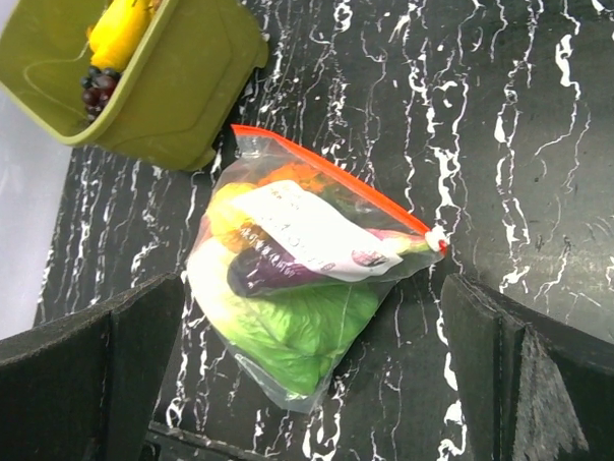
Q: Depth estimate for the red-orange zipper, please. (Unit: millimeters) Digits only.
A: 372
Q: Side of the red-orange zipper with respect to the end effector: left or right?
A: right
